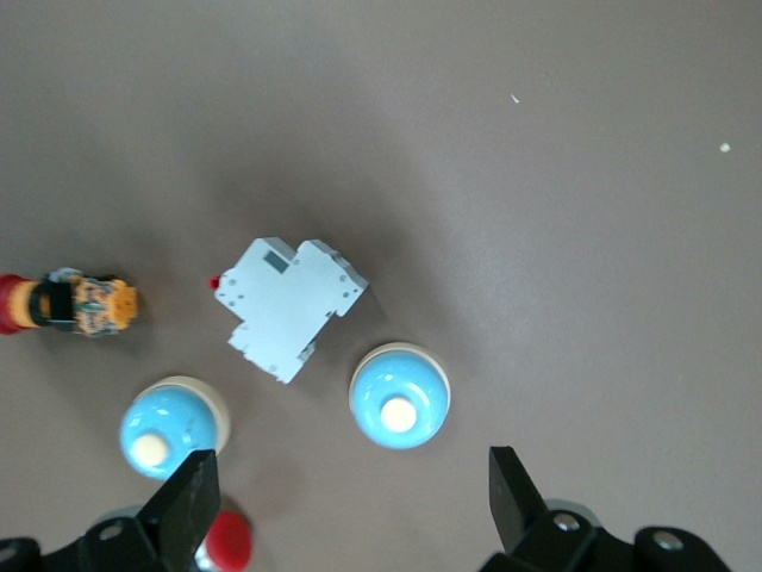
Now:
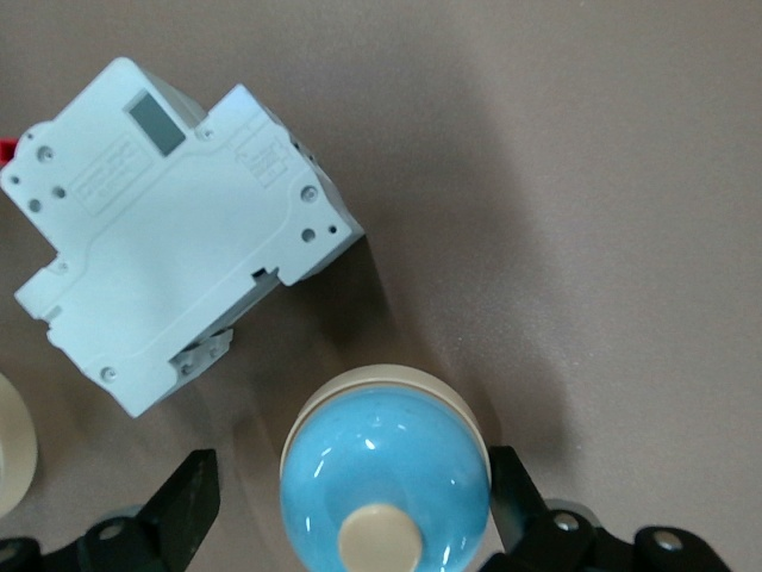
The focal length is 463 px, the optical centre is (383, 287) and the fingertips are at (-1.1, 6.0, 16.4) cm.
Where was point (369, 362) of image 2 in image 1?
[382, 343]
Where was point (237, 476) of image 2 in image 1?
[327, 406]
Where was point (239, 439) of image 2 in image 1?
[326, 390]
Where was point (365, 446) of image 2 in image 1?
[386, 379]
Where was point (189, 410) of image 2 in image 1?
[300, 382]
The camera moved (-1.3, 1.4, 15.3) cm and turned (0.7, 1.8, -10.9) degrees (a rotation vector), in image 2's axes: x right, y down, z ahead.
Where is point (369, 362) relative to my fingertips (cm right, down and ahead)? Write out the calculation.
Match in image 1: (382, 343)
Lens distortion: small, but the point shifts too little to triangulate reliably
Estimated depth: about 14.5 cm
Right of the camera = (x - centre x) * depth / focal length = (369 - 383) * 14.5 / 463 = -0.4 cm
Down from the camera = (y - centre y) * depth / focal length = (362 - 287) * 14.5 / 463 = 2.3 cm
From the fingertips = (right, down, depth) - fingertips = (-0.4, 2.3, 14.5) - (-1.1, 6.0, 16.4) = (0.7, -3.7, -1.9) cm
Between the fingers? no
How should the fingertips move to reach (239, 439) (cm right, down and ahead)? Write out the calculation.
Match in image 1: (326, 390)
Lens distortion: small
With the camera's turn undone = (326, 390) rotated by (-0.7, -1.8, 10.9) degrees = (292, 382)
Shift in y = 382 - 439 = -57 px
Pixels from centre = 382 - 287 = 95 px
Depth = (focal length * move down - pixels from centre * move ahead) / shift = (463 * 1.4 - 95 * 15.3) / (-57) = (648.2 - 1453.5) / (-57) = -805.3 / (-57) = 14.1 cm
Right of the camera = (x - centre x) * depth / focal length = (239 - 383) * 14.1 / 463 = -4.4 cm
Down from the camera = (y - centre y) * depth / focal length = (439 - 287) * 14.1 / 463 = 4.6 cm
From the fingertips = (right, down, depth) - fingertips = (-4.4, 4.6, 14.1) - (-1.1, 6.0, 16.4) = (-3.3, -1.4, -2.3) cm
Between the fingers? maybe
